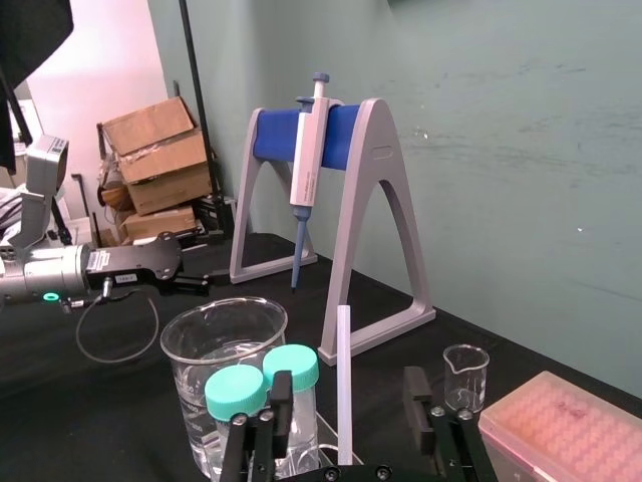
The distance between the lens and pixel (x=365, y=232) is 107 cm.
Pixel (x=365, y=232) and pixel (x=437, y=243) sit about 25 cm from each other.
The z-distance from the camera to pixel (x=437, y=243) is 86 cm.
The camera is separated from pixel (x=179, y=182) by 181 cm.
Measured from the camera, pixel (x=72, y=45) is 212 cm away.
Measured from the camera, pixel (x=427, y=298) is 50 cm away.
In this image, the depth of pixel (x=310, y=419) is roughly 25 cm.
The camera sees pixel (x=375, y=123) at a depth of 39 cm.
